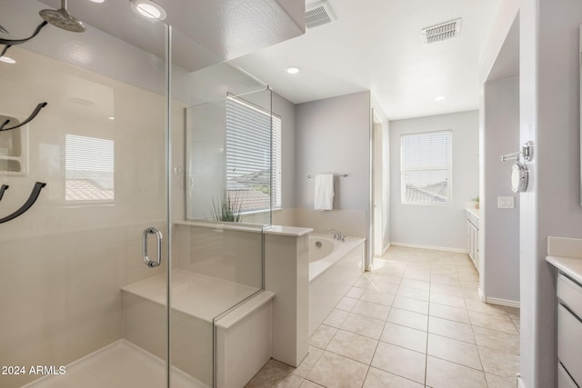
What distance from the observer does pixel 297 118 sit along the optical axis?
427 cm

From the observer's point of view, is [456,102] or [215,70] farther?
[456,102]

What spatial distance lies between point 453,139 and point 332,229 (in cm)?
307

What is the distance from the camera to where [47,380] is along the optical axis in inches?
62.7

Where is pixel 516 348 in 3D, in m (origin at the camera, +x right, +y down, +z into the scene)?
(1.76, 1.21, 1.92)

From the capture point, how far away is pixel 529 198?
1.39 meters

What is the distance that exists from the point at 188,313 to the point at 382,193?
3.86 meters

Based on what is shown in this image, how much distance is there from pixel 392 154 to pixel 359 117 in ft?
6.65

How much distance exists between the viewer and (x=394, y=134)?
532 centimetres

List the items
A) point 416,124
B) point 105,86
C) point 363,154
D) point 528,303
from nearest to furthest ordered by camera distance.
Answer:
1. point 528,303
2. point 105,86
3. point 363,154
4. point 416,124

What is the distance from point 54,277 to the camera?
1686 mm

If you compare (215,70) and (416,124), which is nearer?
(215,70)

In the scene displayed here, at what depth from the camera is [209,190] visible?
2162mm

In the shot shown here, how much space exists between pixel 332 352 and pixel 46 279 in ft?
6.84

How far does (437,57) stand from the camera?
271 cm

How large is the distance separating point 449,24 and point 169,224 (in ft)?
9.48

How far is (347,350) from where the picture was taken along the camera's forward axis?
194 centimetres

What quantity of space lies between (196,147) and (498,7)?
267cm

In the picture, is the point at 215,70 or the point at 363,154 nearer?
the point at 215,70

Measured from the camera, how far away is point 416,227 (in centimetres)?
512

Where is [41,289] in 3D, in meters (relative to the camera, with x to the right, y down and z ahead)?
(-1.64, 0.63, 1.62)

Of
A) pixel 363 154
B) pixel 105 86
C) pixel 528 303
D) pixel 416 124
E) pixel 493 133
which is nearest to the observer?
pixel 528 303

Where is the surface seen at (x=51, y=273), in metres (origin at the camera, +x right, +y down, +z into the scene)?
(-1.63, 0.54, 1.67)
